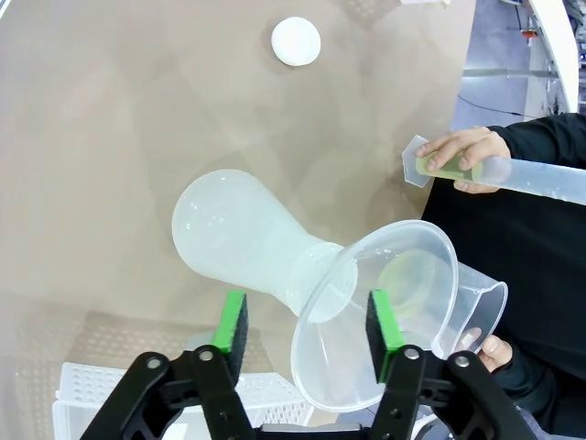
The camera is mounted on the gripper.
In this image, which is closer: the spot at (507,25) or the spot at (539,316)?
Answer:
spot at (539,316)
Measure how far the spot at (507,25) and the spot at (530,227) are from each other. I need it in metres. Digits only.
Answer:
2.918
How far from the camera would you say the spot at (530,227) is, in metres? Digits only.
Answer:
0.392
I want to know how far the spot at (164,399) is from the spot at (375,134). I need it in metres. Digits only.
Answer:
0.391
distance camera the spot at (39,148)
I need it in metres. Digits only.
Answer:
0.209
So how far away from us is the spot at (164,399) in this picture, in metres? Digits only.
Answer:
0.086
Work out how much farther the spot at (375,134) lies from the camera than the spot at (35,296) does. I need it in metres. Digits only.
Answer:
0.179
